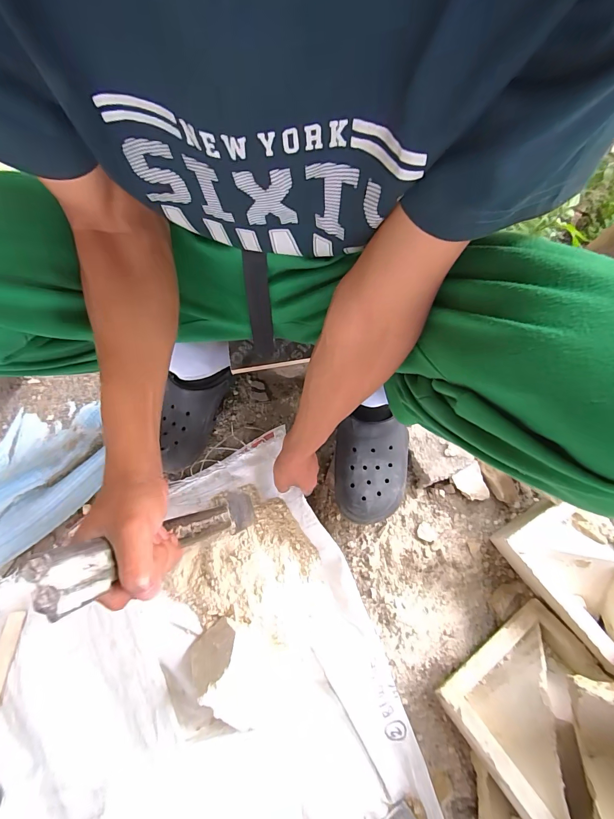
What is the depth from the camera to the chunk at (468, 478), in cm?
59.5
